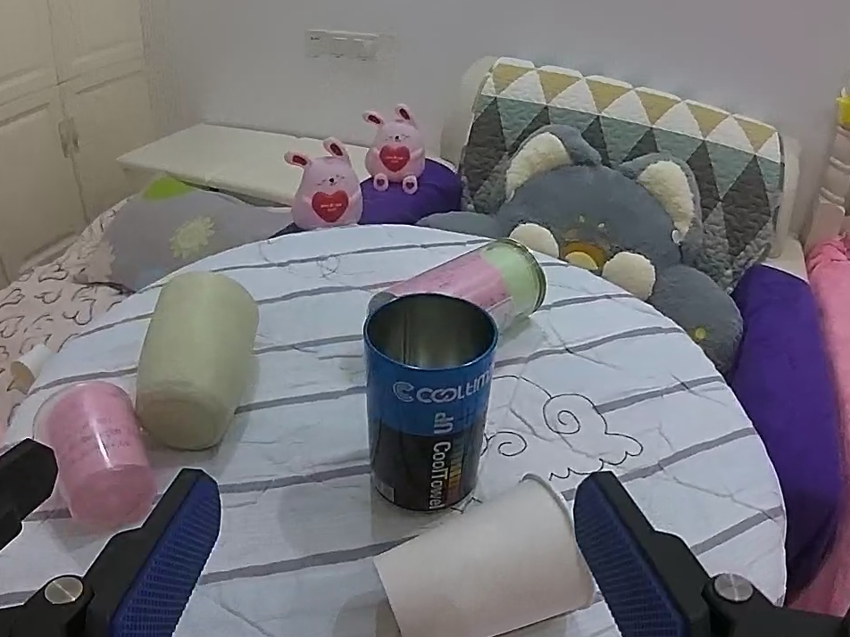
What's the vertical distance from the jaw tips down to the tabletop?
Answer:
The tips are 5.9 in up.
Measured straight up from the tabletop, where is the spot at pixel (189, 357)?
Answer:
It's 2.2 in up.
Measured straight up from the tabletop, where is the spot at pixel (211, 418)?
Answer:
Its height is 1.2 in.
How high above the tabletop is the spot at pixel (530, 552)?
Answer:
Its height is 2.4 in.
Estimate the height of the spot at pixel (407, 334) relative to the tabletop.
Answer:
It's 3.3 in up.
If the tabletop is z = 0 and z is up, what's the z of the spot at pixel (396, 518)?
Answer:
It's 0.0 in up.
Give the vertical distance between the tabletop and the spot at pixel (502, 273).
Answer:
Its height is 2.2 in.
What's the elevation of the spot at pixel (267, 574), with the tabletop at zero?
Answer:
Its height is 0.0 in.
